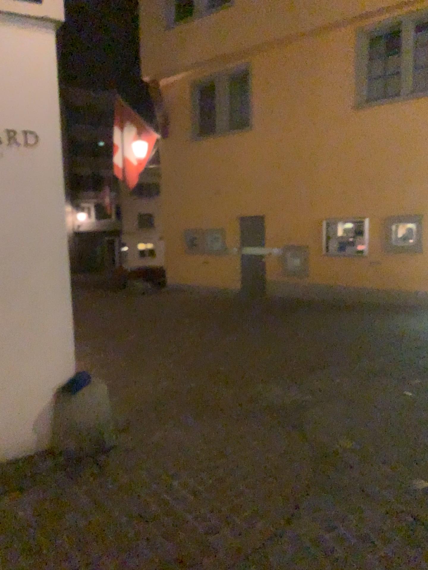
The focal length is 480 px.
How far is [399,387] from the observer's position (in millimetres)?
4590

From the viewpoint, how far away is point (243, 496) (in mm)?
2896

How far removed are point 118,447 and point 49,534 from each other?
0.94m

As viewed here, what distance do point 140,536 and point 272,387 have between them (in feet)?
7.83

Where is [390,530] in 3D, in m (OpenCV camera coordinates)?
(0.94, 1.33, 2.54)

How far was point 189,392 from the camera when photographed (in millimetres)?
4566

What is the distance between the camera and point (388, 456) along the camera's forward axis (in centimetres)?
335

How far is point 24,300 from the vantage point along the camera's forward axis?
11.1 ft

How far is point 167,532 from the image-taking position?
2555 mm

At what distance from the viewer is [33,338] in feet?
11.3

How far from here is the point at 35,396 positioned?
3.48 meters

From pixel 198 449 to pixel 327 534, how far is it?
120cm

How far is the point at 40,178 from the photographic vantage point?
3.36 meters

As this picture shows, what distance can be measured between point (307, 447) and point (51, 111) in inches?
119

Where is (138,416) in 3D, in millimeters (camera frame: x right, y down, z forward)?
(-625, 1149, 4000)

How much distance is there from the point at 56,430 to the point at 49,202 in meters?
1.66

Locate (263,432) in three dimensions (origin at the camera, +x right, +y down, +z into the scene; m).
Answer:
(0.39, 1.21, 3.78)
